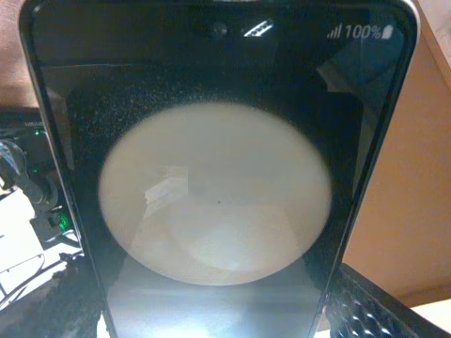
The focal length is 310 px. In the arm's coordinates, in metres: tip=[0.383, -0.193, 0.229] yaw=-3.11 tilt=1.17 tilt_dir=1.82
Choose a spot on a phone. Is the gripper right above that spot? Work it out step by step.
Phone: at (216, 101)
Going straight down, the gripper lands at: (215, 277)
Error right in the image ≈ 0.022 m
Error up in the image ≈ 0.033 m
Image right, in the arm's axes = (cos(yaw), sin(yaw)) = (cos(-3.11), sin(-3.11)) = (-1.000, -0.032)
Image up, in the arm's axes = (-sin(yaw), cos(yaw)) = (0.032, -1.000)
Move = error right × image right + error up × image up = 0.022 × (-1.000, -0.032) + 0.033 × (0.032, -1.000) = (-0.021, -0.034) m
New position = tip + move = (0.383, -0.193) + (-0.021, -0.034) = (0.362, -0.227) m
Distance to move = √((-0.021)² + (-0.034)²) = 0.040 m
Lined up (within 0.02 m)? 0.040 ≥ 0.02, so no
